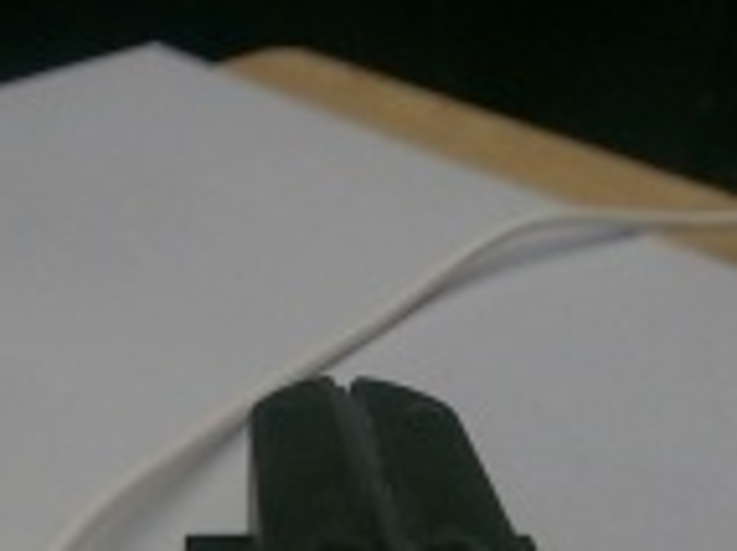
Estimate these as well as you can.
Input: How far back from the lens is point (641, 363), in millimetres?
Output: 406 millimeters
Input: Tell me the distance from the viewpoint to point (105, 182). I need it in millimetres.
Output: 523 millimeters
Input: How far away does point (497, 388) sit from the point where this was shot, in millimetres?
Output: 387 millimeters
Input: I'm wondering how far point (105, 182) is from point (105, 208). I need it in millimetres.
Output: 31 millimeters
